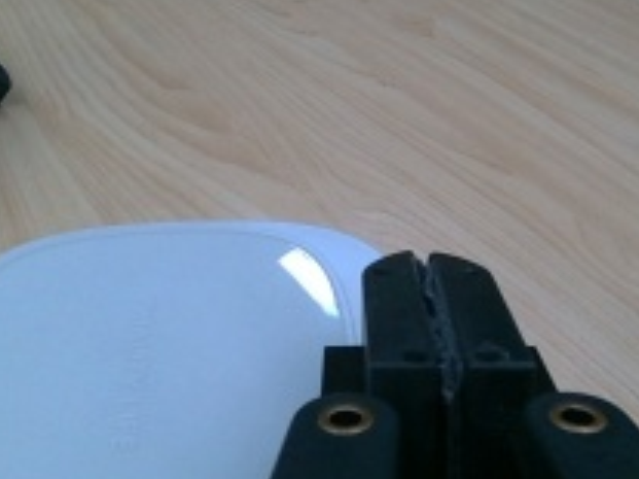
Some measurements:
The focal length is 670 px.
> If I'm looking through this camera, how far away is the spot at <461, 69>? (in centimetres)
41.4
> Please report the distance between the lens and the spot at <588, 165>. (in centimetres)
34.3
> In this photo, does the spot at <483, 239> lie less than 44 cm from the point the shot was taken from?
Yes
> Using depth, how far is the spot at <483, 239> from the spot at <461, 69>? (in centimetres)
15.3
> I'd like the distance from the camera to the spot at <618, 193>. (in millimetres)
326
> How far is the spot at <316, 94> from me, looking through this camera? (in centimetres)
39.6
